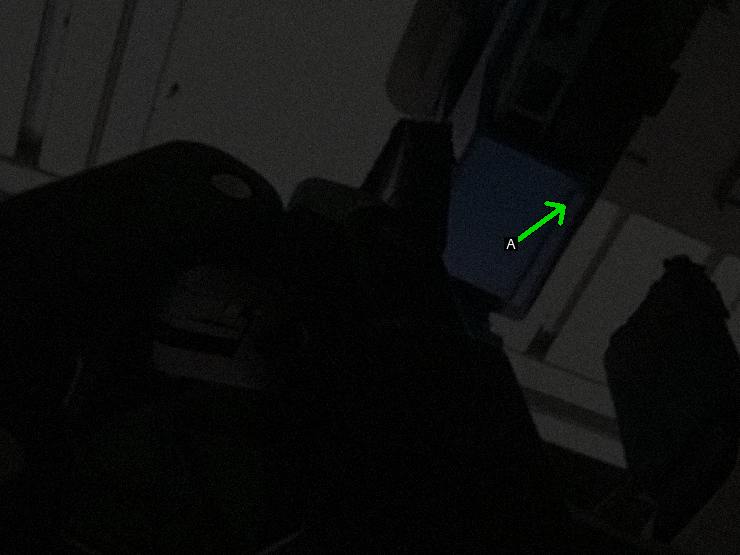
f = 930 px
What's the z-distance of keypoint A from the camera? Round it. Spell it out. fifteen centimetres
